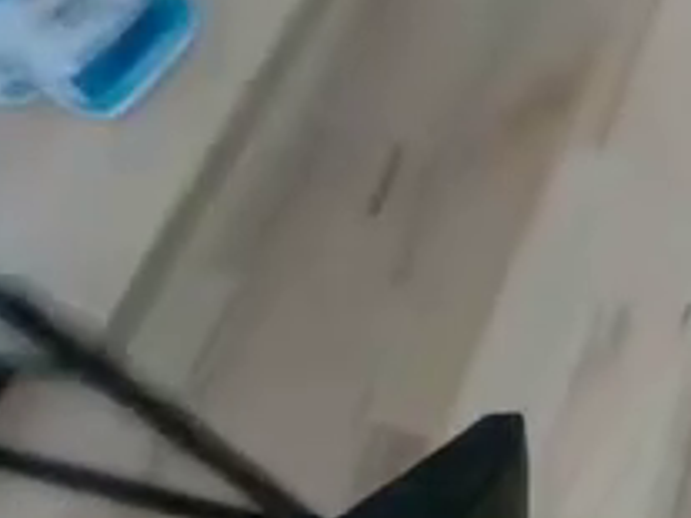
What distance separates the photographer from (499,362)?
43.7 centimetres

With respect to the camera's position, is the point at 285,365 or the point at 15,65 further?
the point at 285,365

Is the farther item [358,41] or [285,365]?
[358,41]

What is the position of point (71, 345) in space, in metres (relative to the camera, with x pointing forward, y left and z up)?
(0.311, 0.069, -0.023)

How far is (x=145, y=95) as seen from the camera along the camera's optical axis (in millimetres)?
377

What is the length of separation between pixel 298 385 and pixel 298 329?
2.9cm

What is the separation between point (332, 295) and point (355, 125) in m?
0.100

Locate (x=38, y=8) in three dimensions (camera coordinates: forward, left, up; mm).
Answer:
(342, 85, 72)

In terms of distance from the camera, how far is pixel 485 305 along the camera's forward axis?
455 millimetres

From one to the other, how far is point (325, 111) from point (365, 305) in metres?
0.128

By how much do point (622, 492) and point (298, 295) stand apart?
184mm

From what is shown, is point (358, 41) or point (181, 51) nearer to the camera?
point (181, 51)

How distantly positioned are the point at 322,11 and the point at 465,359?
150 mm

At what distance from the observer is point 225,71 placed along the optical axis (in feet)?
1.205

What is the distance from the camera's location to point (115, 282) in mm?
333

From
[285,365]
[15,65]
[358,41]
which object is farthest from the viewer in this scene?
[358,41]

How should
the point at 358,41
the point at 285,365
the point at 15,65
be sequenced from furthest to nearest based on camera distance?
the point at 358,41, the point at 285,365, the point at 15,65

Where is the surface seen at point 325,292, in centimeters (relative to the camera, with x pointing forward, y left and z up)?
(50.0, 0.7, -1.5)

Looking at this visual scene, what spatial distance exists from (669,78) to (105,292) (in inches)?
10.78

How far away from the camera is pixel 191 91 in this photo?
1.208 ft

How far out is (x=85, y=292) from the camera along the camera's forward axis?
1.102 feet

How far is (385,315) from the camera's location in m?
0.477

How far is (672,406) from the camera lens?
15.35 inches
